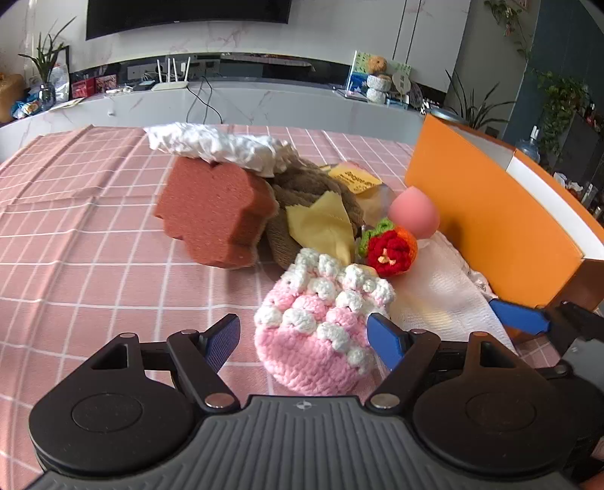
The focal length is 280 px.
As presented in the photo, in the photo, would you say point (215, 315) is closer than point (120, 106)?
Yes

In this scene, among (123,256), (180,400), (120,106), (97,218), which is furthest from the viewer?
(120,106)

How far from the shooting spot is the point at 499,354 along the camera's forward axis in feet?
0.225

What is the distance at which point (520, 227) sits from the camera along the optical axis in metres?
0.188

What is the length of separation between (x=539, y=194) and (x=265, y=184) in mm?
422

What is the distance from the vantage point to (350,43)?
1.301m

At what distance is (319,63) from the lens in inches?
54.52

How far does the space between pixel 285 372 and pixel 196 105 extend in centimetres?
143.9

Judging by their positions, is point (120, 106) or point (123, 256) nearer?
point (123, 256)

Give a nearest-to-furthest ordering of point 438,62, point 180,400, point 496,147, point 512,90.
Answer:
1. point 180,400
2. point 496,147
3. point 438,62
4. point 512,90

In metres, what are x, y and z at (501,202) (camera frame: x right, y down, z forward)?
(0.183, -0.044, 0.210)

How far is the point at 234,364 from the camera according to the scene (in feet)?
0.535

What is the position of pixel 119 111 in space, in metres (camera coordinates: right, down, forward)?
(-0.973, -0.740, 1.123)

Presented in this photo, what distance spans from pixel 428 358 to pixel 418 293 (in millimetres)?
145

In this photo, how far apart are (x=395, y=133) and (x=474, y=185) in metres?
1.440

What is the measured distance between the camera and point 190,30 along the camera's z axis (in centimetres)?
110.8

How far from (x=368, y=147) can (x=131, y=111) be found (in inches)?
52.47

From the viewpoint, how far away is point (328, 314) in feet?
0.540

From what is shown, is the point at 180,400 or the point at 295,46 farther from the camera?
the point at 295,46

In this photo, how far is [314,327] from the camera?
6.25 inches

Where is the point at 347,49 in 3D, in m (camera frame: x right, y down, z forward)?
(0.261, -1.174, 1.328)

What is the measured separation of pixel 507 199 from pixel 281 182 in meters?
0.209

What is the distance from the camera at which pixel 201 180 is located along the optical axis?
0.659ft
